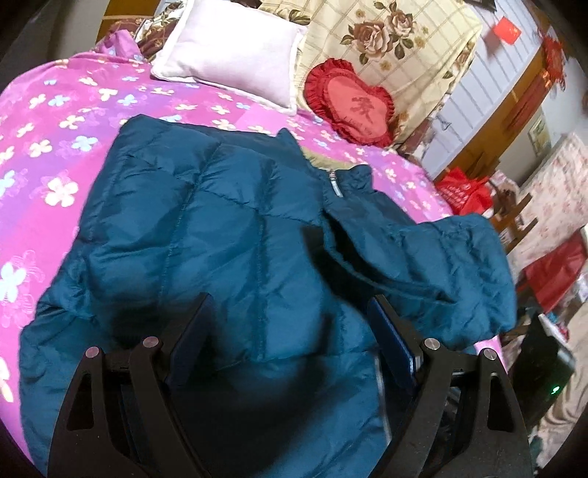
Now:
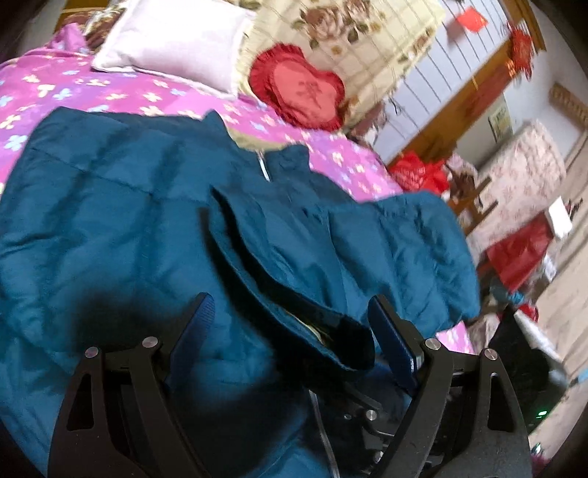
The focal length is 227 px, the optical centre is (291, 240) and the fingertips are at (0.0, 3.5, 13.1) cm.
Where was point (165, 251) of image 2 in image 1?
[276, 264]
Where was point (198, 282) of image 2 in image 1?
[307, 291]
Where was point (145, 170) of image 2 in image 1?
[249, 187]
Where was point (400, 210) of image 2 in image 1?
[454, 231]
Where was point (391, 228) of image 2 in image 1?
[449, 248]
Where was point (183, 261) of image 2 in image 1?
[293, 273]
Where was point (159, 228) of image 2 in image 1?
[267, 242]
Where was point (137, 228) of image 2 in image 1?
[248, 241]
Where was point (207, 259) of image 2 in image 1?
[313, 272]
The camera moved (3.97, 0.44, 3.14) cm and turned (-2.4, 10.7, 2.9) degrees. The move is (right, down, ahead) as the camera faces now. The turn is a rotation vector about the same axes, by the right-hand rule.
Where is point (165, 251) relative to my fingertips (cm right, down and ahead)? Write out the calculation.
Same point in image 1: (276, 264)
Lens distortion: too large to triangulate
Estimated depth ≈ 12.5 cm
Right of the camera ≈ -7.7 cm
Down from the camera ≈ 0.7 cm
From the fingertips = (right, down, depth) - fingertips = (-7.7, 0.7, 12.5) - (0.0, 3.5, 13.1) = (-7.7, -2.8, -0.6) cm
Between the fingers? no
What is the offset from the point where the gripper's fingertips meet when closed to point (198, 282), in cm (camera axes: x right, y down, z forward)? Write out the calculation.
Same point in image 1: (307, 291)
Lens distortion: too large to triangulate
Estimated depth ≈ 12.8 cm
Right of the camera ≈ -5.6 cm
Down from the camera ≈ 2.5 cm
From the fingertips = (right, down, depth) - fingertips = (-5.6, 2.5, 12.8) - (0.0, 3.5, 13.1) = (-5.6, -1.0, -0.3) cm
Between the fingers? no
